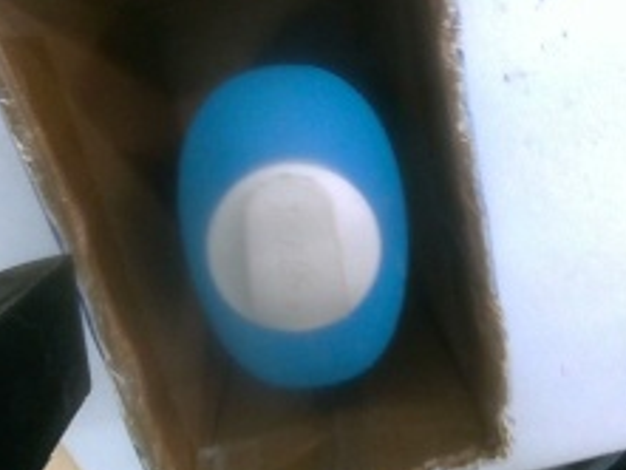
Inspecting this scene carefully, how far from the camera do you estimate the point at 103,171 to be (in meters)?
0.170

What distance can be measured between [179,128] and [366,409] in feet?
0.550

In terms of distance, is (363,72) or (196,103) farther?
(196,103)

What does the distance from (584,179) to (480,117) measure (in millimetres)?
62

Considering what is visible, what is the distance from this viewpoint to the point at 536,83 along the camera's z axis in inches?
11.63

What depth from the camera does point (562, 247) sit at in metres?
0.316

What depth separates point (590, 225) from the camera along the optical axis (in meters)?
0.313

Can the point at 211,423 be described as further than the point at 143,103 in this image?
No

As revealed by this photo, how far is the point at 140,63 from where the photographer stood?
24.9 cm

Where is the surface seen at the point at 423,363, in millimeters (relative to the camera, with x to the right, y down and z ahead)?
(36, 42, 201)

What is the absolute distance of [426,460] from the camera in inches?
6.44

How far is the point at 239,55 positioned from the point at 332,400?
170 millimetres

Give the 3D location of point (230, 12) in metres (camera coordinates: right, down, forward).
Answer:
(-0.038, -0.101, 0.285)

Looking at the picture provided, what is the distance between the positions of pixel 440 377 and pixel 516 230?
14.4cm

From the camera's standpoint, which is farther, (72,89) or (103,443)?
(103,443)

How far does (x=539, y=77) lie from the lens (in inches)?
11.61

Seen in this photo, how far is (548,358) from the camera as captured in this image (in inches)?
13.06
